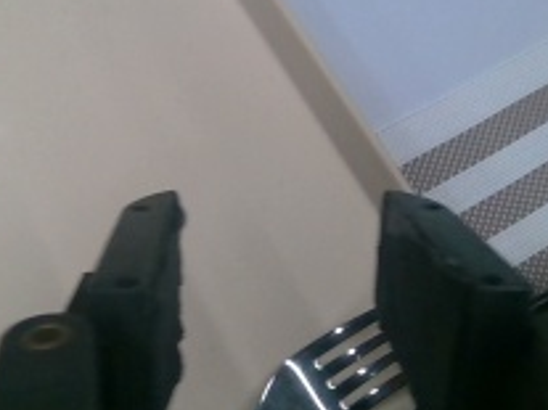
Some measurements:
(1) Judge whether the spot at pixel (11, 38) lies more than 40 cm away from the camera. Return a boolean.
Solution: false
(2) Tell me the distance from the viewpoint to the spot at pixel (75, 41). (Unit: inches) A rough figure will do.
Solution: 7
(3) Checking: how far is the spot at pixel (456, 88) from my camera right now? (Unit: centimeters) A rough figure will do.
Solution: 21
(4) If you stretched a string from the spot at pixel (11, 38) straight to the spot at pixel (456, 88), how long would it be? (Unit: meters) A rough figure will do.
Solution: 0.15
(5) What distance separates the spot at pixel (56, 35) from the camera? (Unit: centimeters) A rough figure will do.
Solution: 19
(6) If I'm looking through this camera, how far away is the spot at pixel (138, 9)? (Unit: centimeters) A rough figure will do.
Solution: 19
